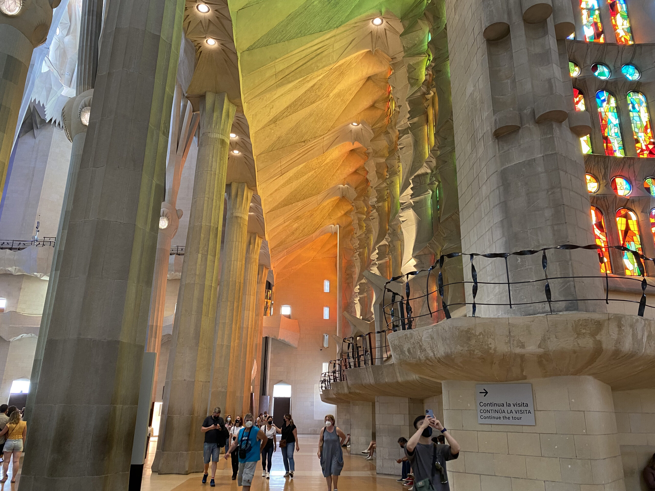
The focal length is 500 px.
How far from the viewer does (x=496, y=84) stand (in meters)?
9.88

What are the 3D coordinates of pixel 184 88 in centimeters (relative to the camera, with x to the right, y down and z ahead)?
(-475, -521, 1655)

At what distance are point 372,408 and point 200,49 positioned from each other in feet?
50.1

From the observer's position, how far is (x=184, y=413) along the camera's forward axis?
13.2 meters

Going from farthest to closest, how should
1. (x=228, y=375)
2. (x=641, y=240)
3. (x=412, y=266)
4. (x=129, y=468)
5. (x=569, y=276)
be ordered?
(x=228, y=375), (x=412, y=266), (x=641, y=240), (x=569, y=276), (x=129, y=468)

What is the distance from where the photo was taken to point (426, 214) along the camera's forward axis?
15.5m

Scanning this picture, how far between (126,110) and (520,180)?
6.59 metres

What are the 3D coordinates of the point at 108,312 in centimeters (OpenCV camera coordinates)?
(-267, 82, 606)

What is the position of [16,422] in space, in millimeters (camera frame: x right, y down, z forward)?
(-5560, 3160, 8898)

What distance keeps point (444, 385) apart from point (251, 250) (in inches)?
902

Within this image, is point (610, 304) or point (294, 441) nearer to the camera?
point (610, 304)

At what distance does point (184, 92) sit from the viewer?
16.6 m

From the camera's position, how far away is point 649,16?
13398 mm

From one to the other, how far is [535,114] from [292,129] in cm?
1268

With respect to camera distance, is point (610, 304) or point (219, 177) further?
point (219, 177)

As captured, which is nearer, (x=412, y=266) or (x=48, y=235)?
(x=412, y=266)

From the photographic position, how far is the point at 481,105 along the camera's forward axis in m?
10.1

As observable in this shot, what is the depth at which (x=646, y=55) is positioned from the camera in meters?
12.9

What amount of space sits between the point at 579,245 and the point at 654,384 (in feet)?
9.35

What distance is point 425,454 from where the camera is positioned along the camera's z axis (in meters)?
4.04

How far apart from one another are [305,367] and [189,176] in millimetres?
15718

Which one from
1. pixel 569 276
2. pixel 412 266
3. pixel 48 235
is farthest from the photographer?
pixel 48 235

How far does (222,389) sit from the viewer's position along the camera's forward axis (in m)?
20.2
